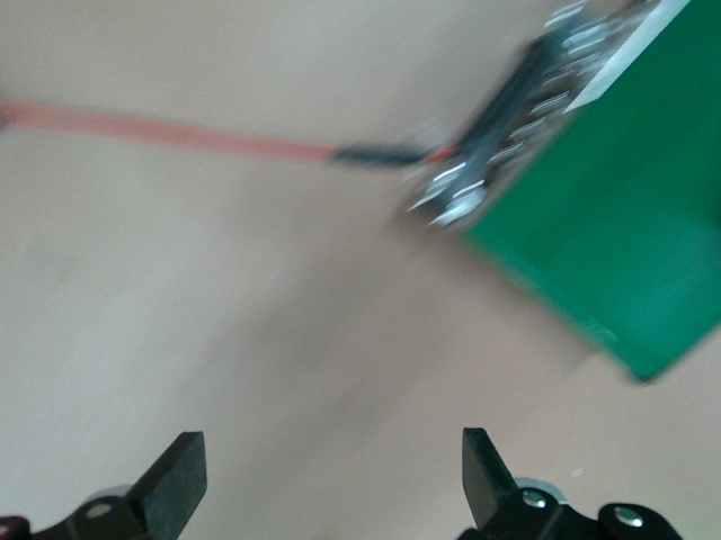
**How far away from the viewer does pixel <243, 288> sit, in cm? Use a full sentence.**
Pixel <243, 288> lies at roughly 29.7 cm from the camera.

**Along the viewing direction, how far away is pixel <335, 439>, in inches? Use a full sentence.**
Pixel <335, 439> lies at roughly 13.7 in from the camera.

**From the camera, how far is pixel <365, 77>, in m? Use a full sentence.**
The distance between the lens and pixel <365, 77> is 0.251 m.

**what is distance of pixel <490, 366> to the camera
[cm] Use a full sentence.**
Along the camera's viewing axis, pixel <490, 366> is 32.8 cm out.

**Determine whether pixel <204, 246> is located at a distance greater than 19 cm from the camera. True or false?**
True.

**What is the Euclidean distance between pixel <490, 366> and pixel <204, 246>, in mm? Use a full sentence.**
The segment joining pixel <490, 366> and pixel <204, 246> has a length of 222 mm.

